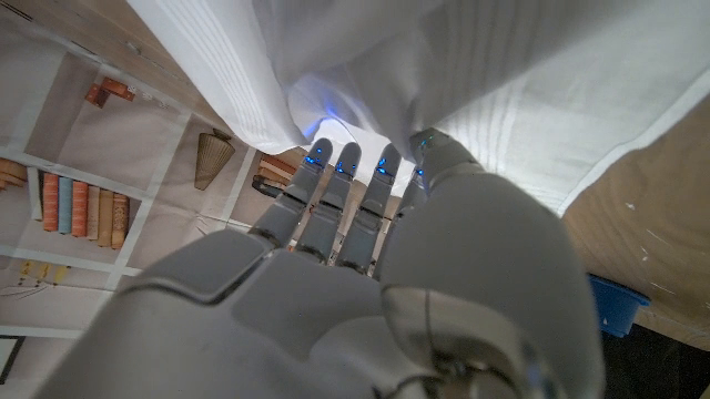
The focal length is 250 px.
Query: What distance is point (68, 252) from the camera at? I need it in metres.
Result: Approximately 1.014m.
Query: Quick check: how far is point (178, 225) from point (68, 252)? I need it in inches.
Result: Approximately 14.9in.
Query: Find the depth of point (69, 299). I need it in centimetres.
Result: Approximately 104.9cm.
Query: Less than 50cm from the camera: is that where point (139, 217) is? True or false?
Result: False.
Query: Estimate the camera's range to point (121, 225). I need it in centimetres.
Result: Approximately 108.2cm.
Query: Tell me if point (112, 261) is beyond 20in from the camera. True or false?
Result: True.
